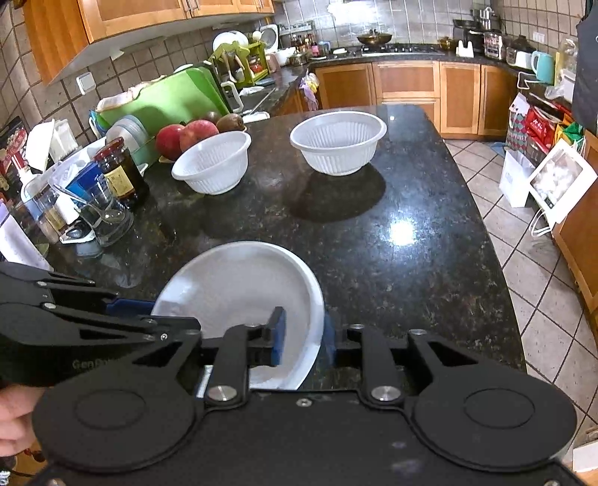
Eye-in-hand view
Question: For this image, determine the depth of the spot at pixel (367,255).
Answer: Approx. 10.2 inches.

Question: Please report the distance between the lens and the spot at pixel (439,28).
Answer: Approx. 77.0 inches.

Question: Let me know the depth of the spot at pixel (162,314).
Answer: Approx. 6.5 inches.

Question: The spot at pixel (351,57) is less than 40 inches from camera, true?
Answer: No.

Question: Which one is less deep in the scene, the spot at pixel (493,229) or the spot at pixel (450,222)?
Answer: The spot at pixel (450,222).

Question: Would the spot at pixel (338,149) be more than 7 inches from the camera in this shot?
Answer: Yes.

